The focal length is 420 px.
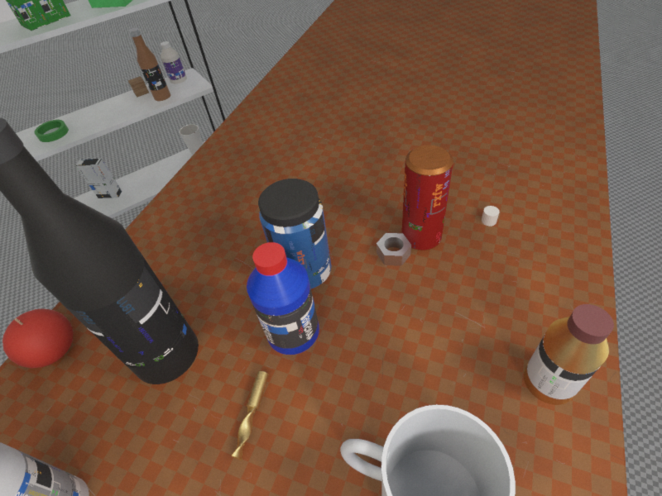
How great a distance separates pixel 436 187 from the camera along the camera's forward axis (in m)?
0.470

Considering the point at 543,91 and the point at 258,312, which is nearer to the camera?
the point at 258,312

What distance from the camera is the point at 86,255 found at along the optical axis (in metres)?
0.325

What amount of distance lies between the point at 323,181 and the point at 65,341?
40.7cm

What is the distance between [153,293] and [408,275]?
0.298 m

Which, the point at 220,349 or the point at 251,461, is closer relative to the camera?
the point at 251,461

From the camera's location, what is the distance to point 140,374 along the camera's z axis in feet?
1.473

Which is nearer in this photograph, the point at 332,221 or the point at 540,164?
the point at 332,221

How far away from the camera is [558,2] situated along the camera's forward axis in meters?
1.032

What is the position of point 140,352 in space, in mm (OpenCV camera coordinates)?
(-188, 103, 414)

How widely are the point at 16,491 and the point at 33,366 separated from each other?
0.608 ft

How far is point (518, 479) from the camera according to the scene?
14.74 inches

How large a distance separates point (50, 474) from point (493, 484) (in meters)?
0.363

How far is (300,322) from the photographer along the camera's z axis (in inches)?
17.13

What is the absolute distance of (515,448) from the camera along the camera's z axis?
391 millimetres

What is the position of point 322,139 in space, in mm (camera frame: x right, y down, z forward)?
(-15, -193, 745)

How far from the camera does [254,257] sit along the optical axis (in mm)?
390
